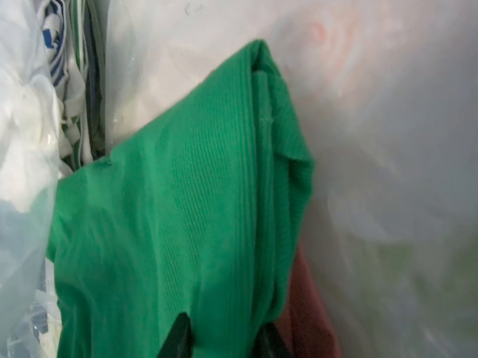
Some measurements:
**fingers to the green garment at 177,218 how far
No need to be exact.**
About 4 cm

